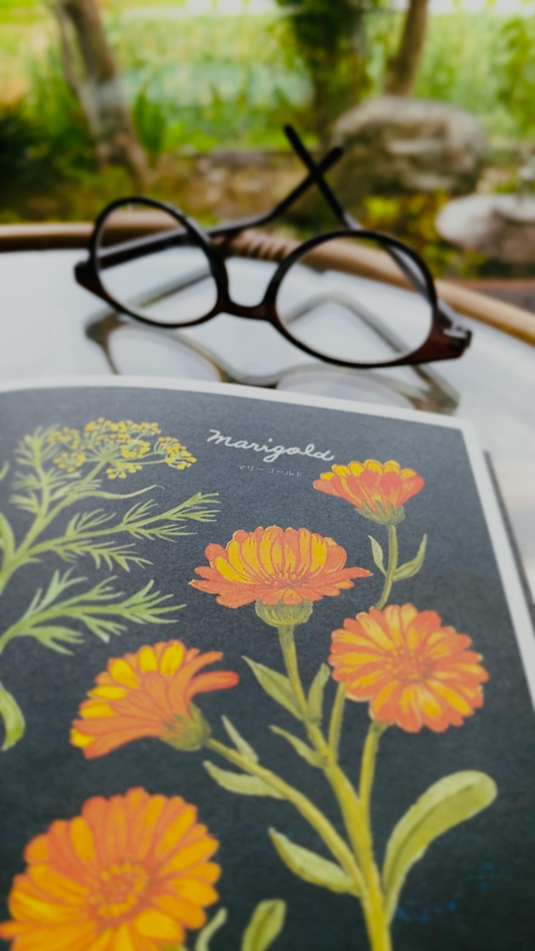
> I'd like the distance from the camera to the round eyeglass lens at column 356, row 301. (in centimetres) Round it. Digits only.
38
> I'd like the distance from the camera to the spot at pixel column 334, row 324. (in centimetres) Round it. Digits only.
36
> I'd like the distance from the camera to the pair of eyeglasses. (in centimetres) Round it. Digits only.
38
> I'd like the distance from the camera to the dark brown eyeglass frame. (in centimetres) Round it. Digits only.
35
